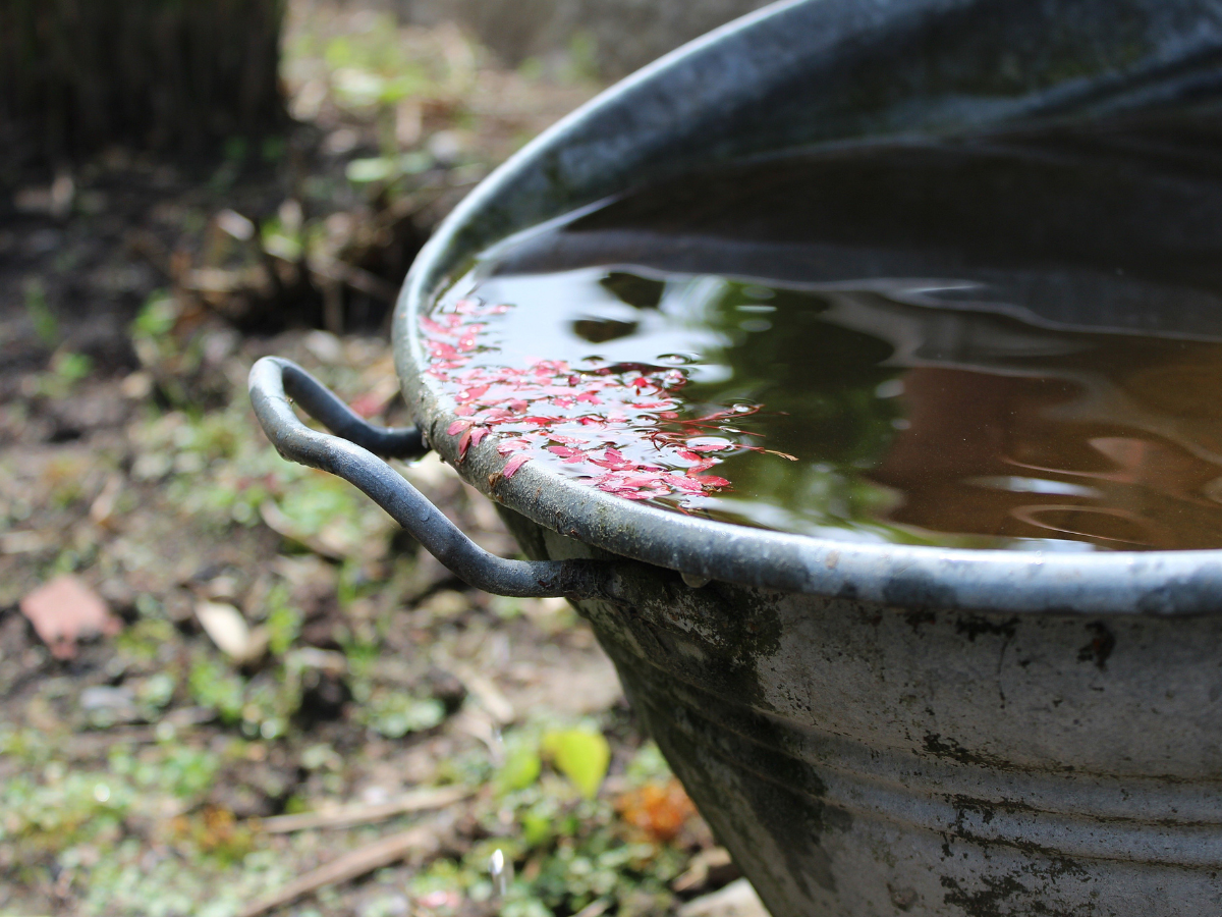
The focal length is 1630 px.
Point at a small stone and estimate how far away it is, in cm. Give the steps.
Location: (67, 613)
Endpoints: (20, 601), (120, 629)
Size in the image = √((120 - 20)² + (629 - 601)²) = 104 px
Physical size ≈ 5.3 cm
Depth = focal length · physical size / size in the image = 1630 · 5.3 / 104 = 83.1 cm
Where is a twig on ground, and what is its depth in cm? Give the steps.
Location: (367, 811)
Endpoints: (264, 827), (471, 791)
Size in the image = √((471 - 264)² + (827 - 791)²) = 210 px
Physical size ≈ 9.4 cm
Depth = focal length · physical size / size in the image = 1630 · 9.4 / 210 = 73.0 cm
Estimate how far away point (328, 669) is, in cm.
78.3
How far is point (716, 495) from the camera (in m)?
0.441
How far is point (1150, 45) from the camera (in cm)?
69.2
